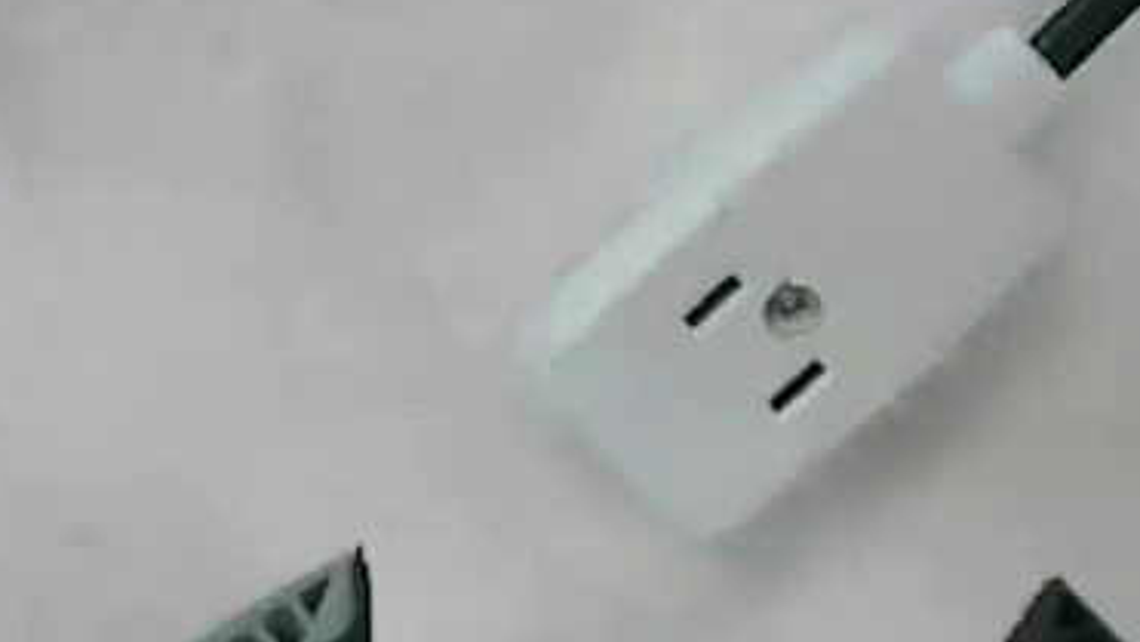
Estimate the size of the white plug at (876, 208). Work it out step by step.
Real span ≈ 5.8 cm
Edge pixels: (597, 453), (1041, 65)
Apparent span = √((1041 − 597)² + (453 − 65)²) = 590 px
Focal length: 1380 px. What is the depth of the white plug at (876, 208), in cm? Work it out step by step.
Distance from the camera = focal length × real span / apparent span = 1380 × 5.8 / 590 = 13.6 cm
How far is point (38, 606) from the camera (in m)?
0.182
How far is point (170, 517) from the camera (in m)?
0.175
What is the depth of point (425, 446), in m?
0.167
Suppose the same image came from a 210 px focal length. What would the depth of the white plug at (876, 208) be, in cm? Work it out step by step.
Distance from the camera = focal length × real span / apparent span = 210 × 5.8 / 590 = 2.1 cm
